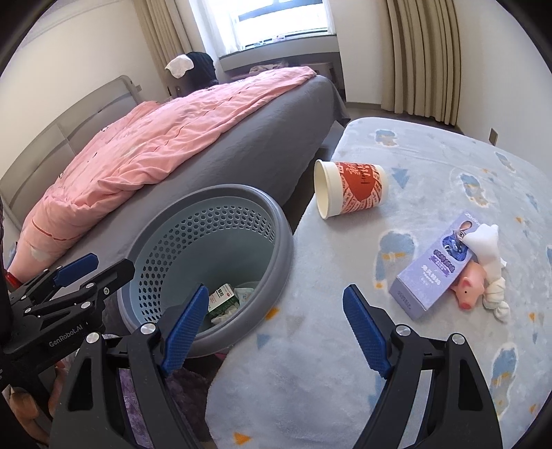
camera to point (310, 99) distance pls
=> approx. 726 mm
Where in the image can you see a light blue patterned cloth?
=> (449, 166)
does the grey-blue perforated trash basket exceed 400 mm in distance from the camera
(Y/N)
=> N
From the viewpoint of this shot, is the purple box under 100 mm away? (Y/N)
=> N
Distance from camera to the red-and-white paper cup: does it exceed 300 mm? (Y/N)
=> N
